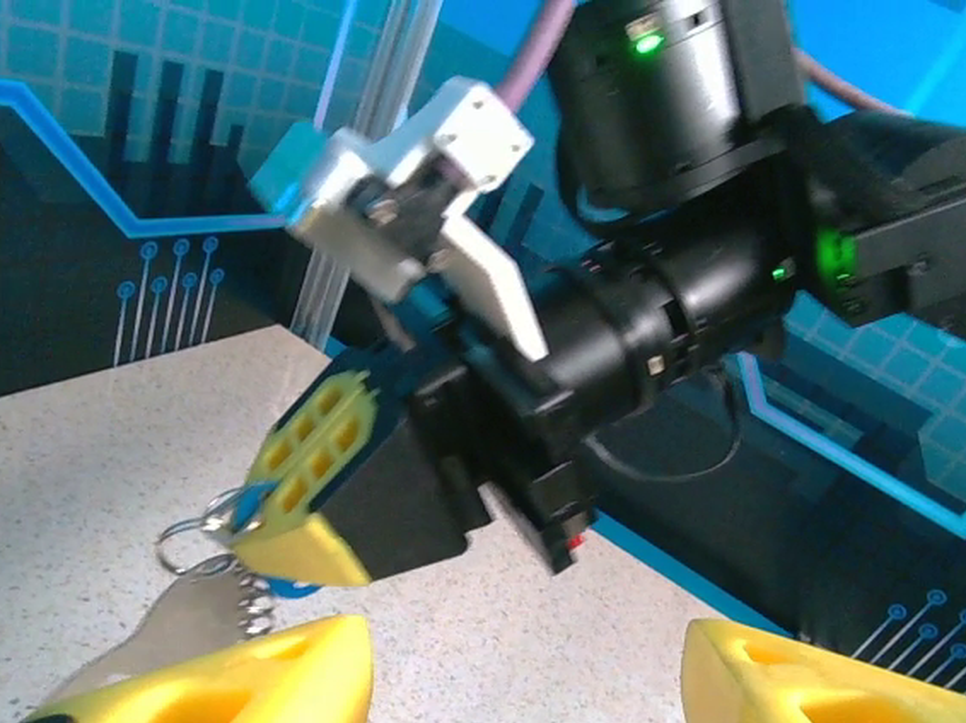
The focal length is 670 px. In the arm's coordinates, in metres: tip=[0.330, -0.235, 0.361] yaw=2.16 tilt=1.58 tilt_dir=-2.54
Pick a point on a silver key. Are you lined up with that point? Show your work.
Silver key: pixel (219, 606)
Where the gripper would land, going straight down: below the image
Gap right in the image ~ -0.059 m
Gap up in the image ~ 0.086 m
Image right, in the arm's axes = (cos(yaw), sin(yaw)) = (cos(2.16), sin(2.16)) = (-0.556, 0.831)
Image up, in the arm's axes = (-sin(yaw), cos(yaw)) = (-0.831, -0.556)
Move = gap right * image right + gap up * image up = -0.059 * (-0.556, 0.831) + 0.086 * (-0.831, -0.556) = (-0.039, -0.097) m
Target = tip + move = (0.330, -0.235) + (-0.039, -0.097) = (0.291, -0.332) m
Length of the move = sqrt((-0.039)**2 + (-0.097)**2) = 0.105 m
Lined up (within 0.02 m)? 0.105 >= 0.02, so no
